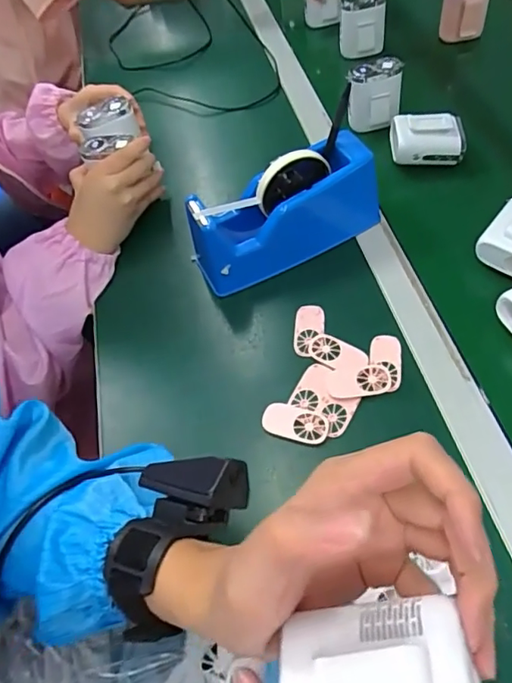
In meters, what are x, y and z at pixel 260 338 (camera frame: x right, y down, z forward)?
(0.006, -0.005, 0.516)

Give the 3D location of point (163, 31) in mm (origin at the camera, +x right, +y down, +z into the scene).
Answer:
(-171, -577, 920)

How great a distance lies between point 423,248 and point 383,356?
20.8 cm

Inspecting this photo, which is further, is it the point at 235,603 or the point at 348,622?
the point at 348,622

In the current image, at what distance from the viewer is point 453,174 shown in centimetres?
63.2

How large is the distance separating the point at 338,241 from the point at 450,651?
1.394ft

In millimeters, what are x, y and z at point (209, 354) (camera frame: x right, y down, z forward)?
(-45, 11, 520)

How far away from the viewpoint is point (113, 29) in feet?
3.000

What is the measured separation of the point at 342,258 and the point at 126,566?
1.250 feet

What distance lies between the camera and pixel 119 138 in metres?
0.588

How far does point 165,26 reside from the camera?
36.03 inches

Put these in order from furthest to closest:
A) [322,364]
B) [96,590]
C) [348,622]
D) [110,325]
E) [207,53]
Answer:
[207,53] → [110,325] → [322,364] → [96,590] → [348,622]

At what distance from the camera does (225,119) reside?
74.3 cm

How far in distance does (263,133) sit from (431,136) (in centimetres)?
28.3

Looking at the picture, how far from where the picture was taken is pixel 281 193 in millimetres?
523

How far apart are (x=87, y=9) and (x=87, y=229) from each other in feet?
1.797

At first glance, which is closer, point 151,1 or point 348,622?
point 348,622

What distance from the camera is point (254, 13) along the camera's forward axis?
0.874 m

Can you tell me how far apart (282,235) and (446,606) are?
37.9 centimetres

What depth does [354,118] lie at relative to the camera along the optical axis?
0.650m

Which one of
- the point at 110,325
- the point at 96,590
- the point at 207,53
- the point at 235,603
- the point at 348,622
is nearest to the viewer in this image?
the point at 235,603

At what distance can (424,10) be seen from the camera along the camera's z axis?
3.820 feet

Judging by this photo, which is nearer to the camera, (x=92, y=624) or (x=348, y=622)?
(x=348, y=622)
